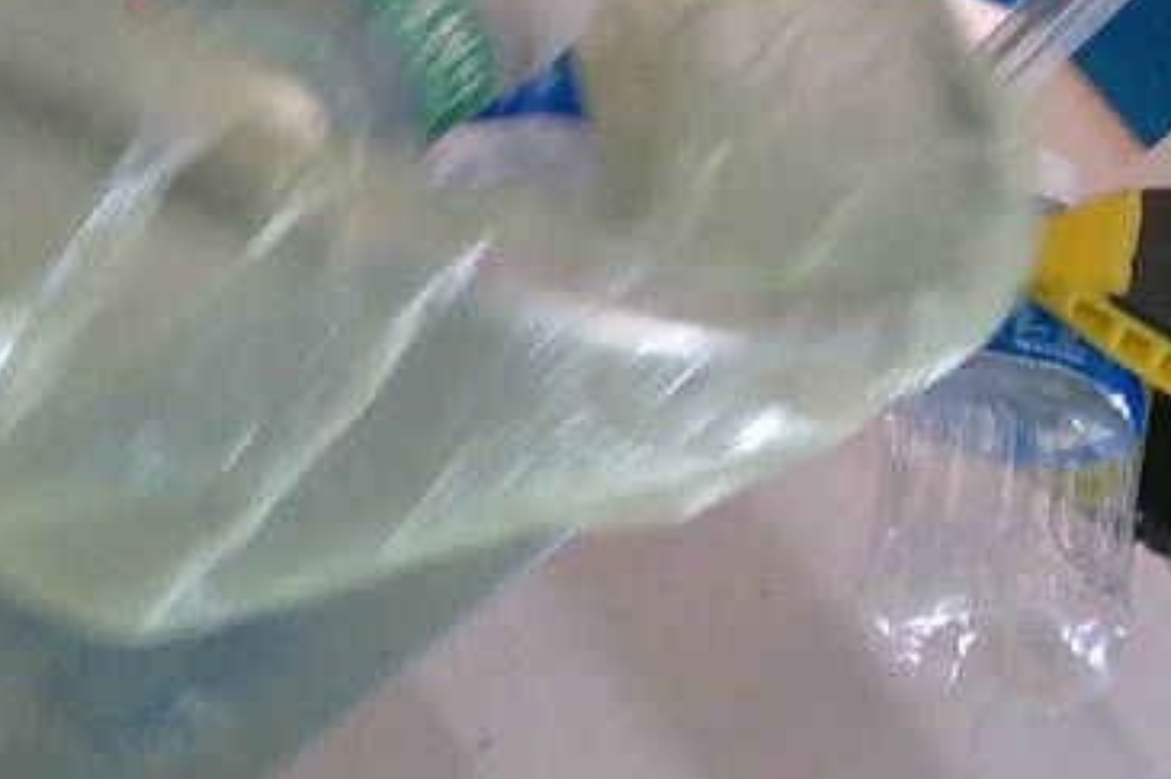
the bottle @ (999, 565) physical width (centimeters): 6.2
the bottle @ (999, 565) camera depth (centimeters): 31.1
